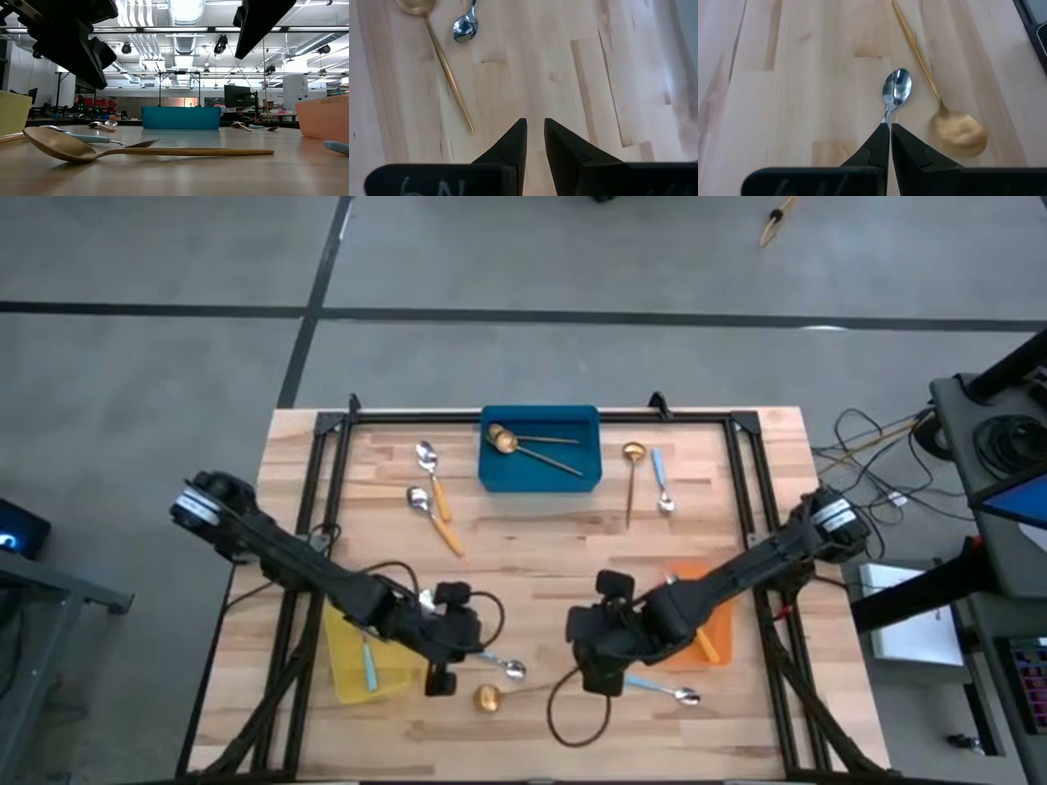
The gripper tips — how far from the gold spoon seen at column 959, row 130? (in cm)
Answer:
9
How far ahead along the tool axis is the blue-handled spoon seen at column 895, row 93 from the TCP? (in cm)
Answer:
8
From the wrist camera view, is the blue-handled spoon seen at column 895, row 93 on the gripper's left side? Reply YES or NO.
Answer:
NO
